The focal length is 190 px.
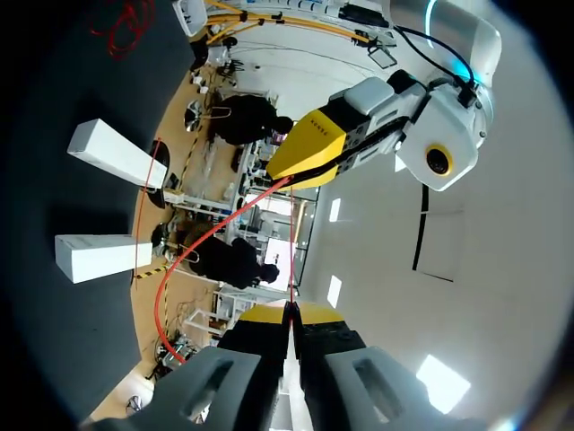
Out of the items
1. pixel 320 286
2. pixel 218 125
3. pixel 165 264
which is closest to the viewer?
pixel 218 125

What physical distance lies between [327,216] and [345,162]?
545.1 cm

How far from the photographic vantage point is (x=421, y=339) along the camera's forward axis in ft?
3.739

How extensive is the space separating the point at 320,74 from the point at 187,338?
436.6 centimetres

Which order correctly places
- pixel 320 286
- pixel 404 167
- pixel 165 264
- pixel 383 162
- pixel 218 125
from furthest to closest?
pixel 320 286 → pixel 383 162 → pixel 404 167 → pixel 165 264 → pixel 218 125

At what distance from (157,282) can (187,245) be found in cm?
76.2

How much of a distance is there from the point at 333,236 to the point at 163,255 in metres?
3.765

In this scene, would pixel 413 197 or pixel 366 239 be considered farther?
pixel 366 239

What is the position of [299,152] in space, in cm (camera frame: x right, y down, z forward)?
(0.4, -3.8, 10.2)

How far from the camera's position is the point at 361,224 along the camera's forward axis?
10.388 ft

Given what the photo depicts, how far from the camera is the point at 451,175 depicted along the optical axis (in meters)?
0.112

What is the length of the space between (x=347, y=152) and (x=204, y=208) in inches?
107.46

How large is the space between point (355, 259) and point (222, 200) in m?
2.782

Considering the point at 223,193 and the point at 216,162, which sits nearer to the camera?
the point at 216,162

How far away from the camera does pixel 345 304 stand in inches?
116.85

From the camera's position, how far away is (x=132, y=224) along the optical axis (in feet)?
1.386

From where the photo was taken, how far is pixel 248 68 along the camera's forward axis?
6.873ft

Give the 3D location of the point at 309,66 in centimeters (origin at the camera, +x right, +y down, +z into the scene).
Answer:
(24.4, -207.9, 194.6)

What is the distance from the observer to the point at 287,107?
10.153 ft

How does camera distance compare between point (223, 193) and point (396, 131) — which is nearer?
point (396, 131)

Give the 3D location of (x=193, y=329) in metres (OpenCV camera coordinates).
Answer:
(-1.867, 2.083, 2.779)

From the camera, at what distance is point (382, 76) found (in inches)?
69.60

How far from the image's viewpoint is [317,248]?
19.363 ft
